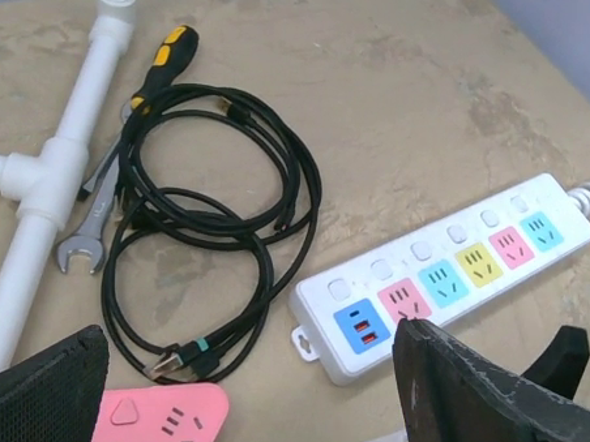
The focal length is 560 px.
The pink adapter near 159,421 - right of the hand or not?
nope
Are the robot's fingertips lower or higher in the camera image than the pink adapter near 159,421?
higher
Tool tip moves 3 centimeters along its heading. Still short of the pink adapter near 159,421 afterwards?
yep
